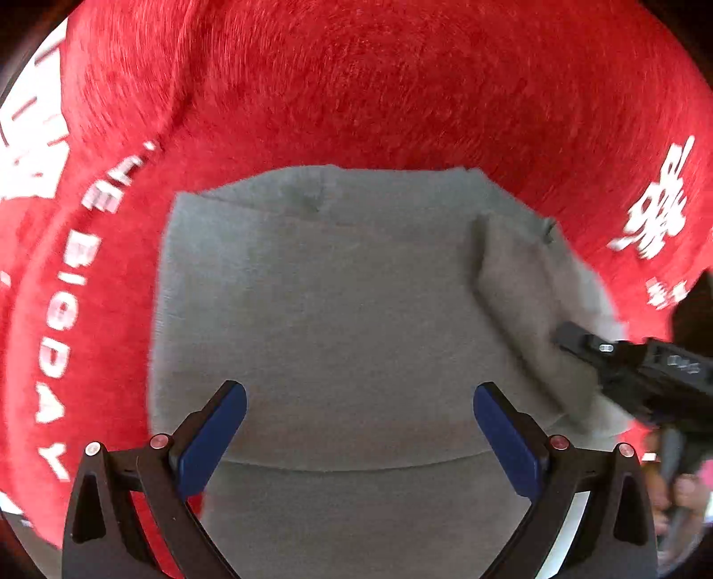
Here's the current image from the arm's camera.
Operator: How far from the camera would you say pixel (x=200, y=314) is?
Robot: Approximately 124 mm.
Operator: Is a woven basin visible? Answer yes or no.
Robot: No.
